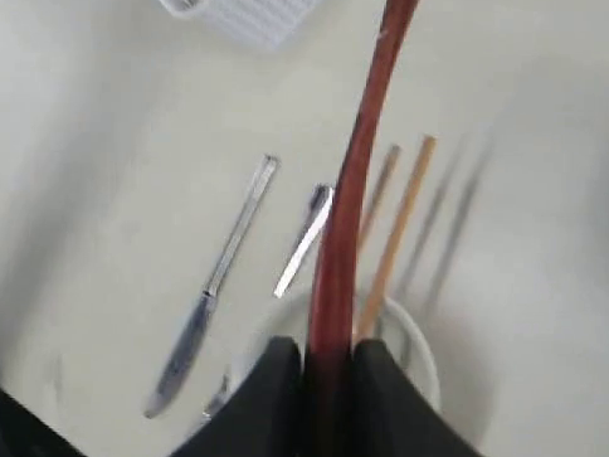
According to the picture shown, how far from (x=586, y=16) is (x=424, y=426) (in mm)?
350

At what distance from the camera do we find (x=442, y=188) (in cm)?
38.8

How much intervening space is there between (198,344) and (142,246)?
0.329 ft

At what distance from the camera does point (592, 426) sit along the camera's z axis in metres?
0.325

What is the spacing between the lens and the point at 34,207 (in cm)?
58.0

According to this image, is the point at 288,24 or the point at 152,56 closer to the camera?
the point at 288,24

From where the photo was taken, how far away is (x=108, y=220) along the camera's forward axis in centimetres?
52.8

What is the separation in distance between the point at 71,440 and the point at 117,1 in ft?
1.267

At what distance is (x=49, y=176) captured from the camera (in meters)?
0.579

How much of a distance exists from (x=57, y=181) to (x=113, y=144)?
73 mm

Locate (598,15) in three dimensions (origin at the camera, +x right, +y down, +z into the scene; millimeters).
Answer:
(170, -123, 361)

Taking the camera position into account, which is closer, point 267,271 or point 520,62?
point 520,62

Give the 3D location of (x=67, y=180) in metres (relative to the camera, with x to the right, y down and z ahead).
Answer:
(-0.214, -0.043, 0.565)

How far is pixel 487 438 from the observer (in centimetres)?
34.8

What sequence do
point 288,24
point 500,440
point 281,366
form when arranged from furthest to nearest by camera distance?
point 288,24, point 500,440, point 281,366

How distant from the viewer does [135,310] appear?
494 mm

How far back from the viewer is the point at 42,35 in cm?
62.8

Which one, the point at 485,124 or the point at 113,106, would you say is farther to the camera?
the point at 113,106

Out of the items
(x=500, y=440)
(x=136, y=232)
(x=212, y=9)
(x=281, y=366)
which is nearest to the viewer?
(x=281, y=366)

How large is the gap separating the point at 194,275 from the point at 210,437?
398 millimetres

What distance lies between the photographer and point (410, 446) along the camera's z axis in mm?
79

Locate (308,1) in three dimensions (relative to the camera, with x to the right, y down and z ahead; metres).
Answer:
(0.003, -0.162, 0.445)

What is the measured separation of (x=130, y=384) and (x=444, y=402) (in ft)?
0.811
